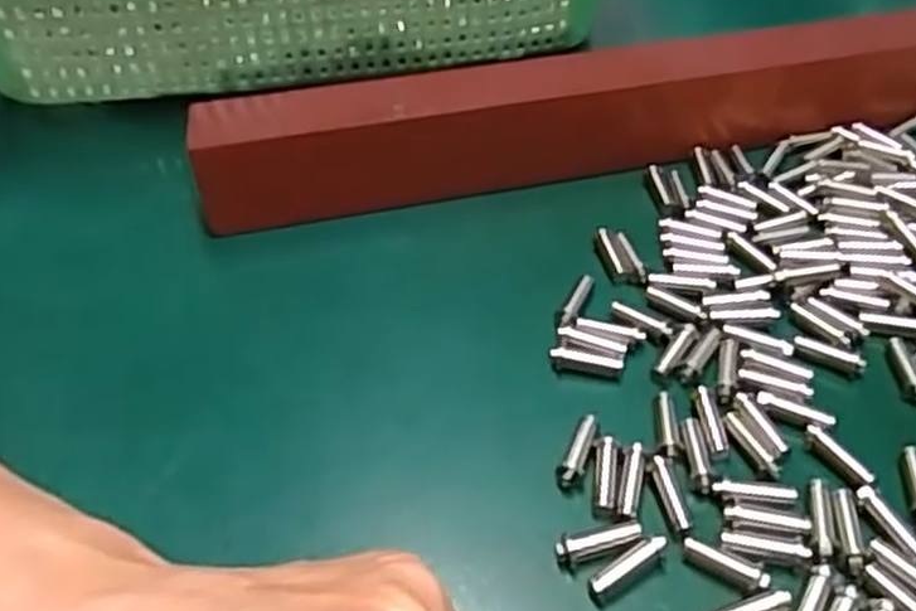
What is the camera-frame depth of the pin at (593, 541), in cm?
22.3
